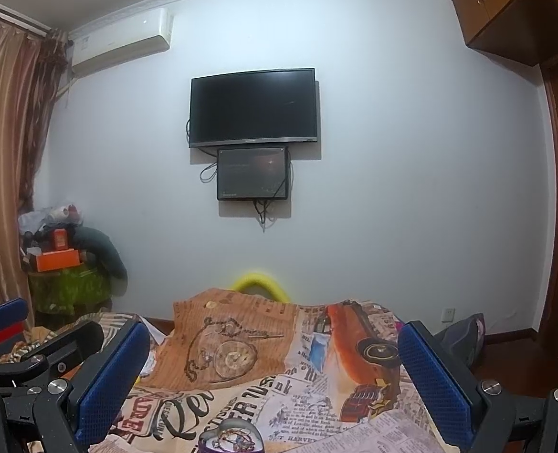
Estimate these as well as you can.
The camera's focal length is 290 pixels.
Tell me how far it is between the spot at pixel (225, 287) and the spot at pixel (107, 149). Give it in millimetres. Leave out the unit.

1248

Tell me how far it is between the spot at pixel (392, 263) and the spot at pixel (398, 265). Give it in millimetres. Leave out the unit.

40

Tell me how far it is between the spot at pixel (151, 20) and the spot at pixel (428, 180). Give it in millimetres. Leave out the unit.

2065

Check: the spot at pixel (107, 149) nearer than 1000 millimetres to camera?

Nope.

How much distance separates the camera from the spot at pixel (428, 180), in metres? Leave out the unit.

1.554

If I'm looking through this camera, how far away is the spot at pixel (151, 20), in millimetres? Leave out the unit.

1505

